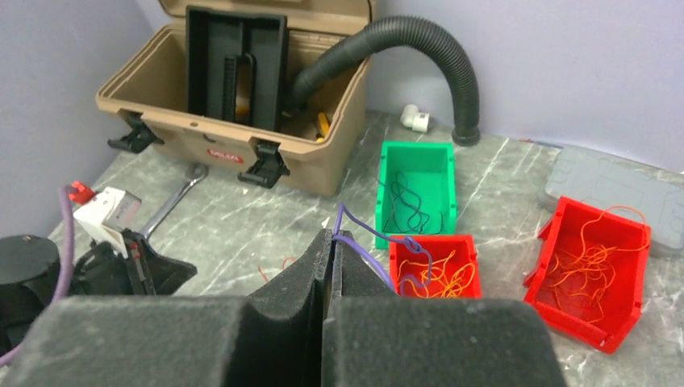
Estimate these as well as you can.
Comparing point (x=382, y=104) and point (x=43, y=297), the smaller distance from the camera belongs to point (x=43, y=297).
Point (x=385, y=289) lies at a distance from point (x=431, y=175) of about 60 cm.
Point (x=385, y=289) lies at roughly 8 cm from the camera.
Of the two, point (x=431, y=175) and point (x=76, y=286), the farther is point (x=431, y=175).
Looking through the camera, point (x=281, y=201) is about 66 cm away.
The z-distance from the camera to point (x=519, y=186) is 63 cm.
